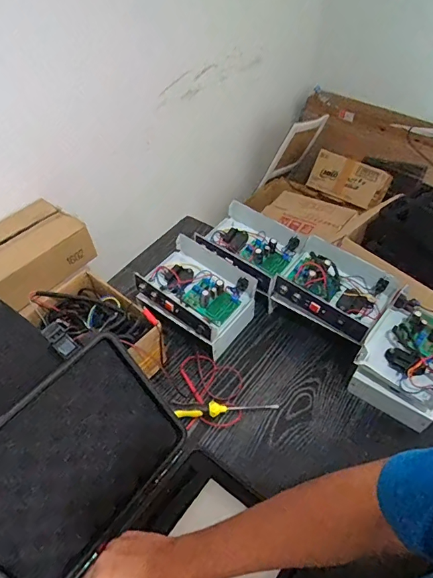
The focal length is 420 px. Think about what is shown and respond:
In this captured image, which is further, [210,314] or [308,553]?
[210,314]

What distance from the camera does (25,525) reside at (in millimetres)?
505

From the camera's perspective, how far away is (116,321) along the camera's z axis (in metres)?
0.751

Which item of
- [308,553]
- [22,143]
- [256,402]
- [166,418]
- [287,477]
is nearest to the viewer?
[308,553]

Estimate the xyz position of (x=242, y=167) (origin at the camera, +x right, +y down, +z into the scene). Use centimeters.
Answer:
(12.8, -58.6, 201.8)

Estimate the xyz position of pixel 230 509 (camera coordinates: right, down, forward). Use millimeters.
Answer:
(20, 316, 601)

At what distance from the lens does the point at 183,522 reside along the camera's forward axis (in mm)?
597

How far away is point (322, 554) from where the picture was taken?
420 mm

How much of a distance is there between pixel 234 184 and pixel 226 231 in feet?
3.887

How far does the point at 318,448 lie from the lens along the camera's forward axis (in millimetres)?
730

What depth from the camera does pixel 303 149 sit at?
6.324ft

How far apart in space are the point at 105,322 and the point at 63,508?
1.010ft

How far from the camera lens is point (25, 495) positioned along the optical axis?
20.12 inches

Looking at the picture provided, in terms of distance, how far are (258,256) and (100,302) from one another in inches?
13.47

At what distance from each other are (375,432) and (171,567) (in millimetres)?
444

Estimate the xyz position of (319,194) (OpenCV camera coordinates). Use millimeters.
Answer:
(494, -456, 2011)

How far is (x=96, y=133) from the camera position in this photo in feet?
6.596

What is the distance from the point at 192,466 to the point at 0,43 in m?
1.923

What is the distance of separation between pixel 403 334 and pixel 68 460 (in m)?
0.607

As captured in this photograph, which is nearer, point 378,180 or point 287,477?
point 287,477

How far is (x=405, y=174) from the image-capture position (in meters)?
2.008

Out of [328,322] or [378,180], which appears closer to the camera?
[328,322]

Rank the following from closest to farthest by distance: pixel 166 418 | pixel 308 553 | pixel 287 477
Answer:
pixel 308 553 → pixel 166 418 → pixel 287 477
